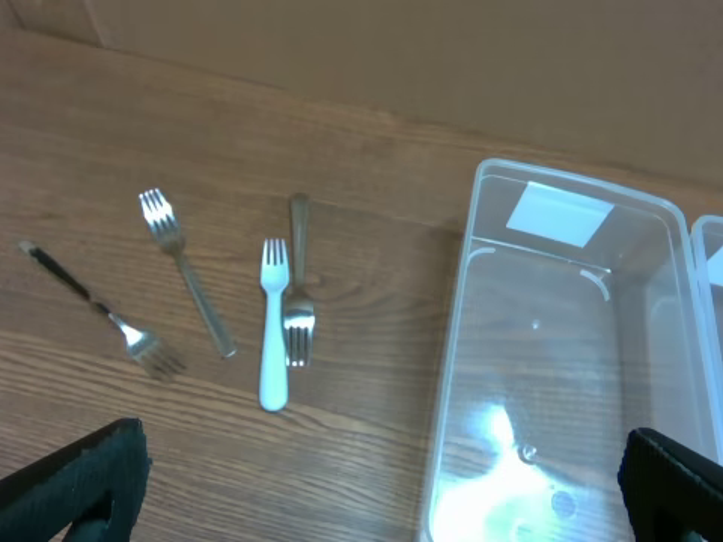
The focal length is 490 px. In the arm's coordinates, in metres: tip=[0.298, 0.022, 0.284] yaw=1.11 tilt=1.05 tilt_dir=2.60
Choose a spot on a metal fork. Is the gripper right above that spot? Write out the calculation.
Metal fork: at (155, 208)
Spot straight below the gripper: below the image
Offset right in the image ≈ -0.182 m
Offset up in the image ≈ 0.281 m
Image right, in the arm's axes = (cos(yaw), sin(yaw)) = (cos(1.11), sin(1.11)) = (0.445, 0.896)
Image up, in the arm's axes = (-sin(yaw), cos(yaw)) = (-0.896, 0.445)
Move = offset right · image right + offset up · image up = -0.182 · (0.445, 0.896) + 0.281 · (-0.896, 0.445) = (-0.333, -0.038) m
New position = tip + move = (0.298, 0.022) + (-0.333, -0.038) = (-0.035, -0.016) m
Length of the move = √((-0.333)² + (-0.038)²) = 0.335 m
Lined up (within 0.02 m)? 0.335 ≥ 0.02, so no
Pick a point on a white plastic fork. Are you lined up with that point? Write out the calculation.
White plastic fork: at (273, 378)
Spot straight below the gripper: below the image
Offset right in the image ≈ -0.052 m
Offset up in the image ≈ 0.123 m
Image right, in the arm's axes = (cos(yaw), sin(yaw)) = (cos(1.11), sin(1.11)) = (0.445, 0.896)
Image up, in the arm's axes = (-sin(yaw), cos(yaw)) = (-0.896, 0.445)
Move = offset right · image right + offset up · image up = -0.052 · (0.445, 0.896) + 0.123 · (-0.896, 0.445) = (-0.133, 0.008) m
New position = tip + move = (0.298, 0.022) + (-0.133, 0.008) = (0.165, 0.030) m
Length of the move = √((-0.133)² + 0.008²) = 0.133 m
Lined up (within 0.02 m)? 0.133 ≥ 0.02, so no
